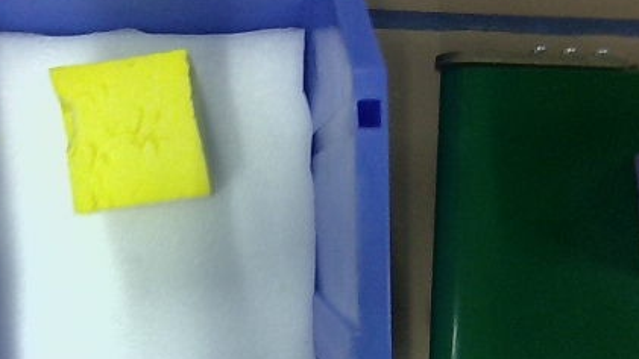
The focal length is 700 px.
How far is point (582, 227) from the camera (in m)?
0.321
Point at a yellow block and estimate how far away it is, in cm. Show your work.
Position in the image: (137, 153)
Edges: (118, 61), (143, 203)
Size in the image = √((143 − 118)² + (203 − 61)²) = 144 px
Actual size ≈ 6.0 cm
Depth = focal length × actual size ÷ size in the image = 700 × 6.0 ÷ 144 = 29.2 cm
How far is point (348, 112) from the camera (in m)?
0.261
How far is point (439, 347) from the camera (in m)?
0.330
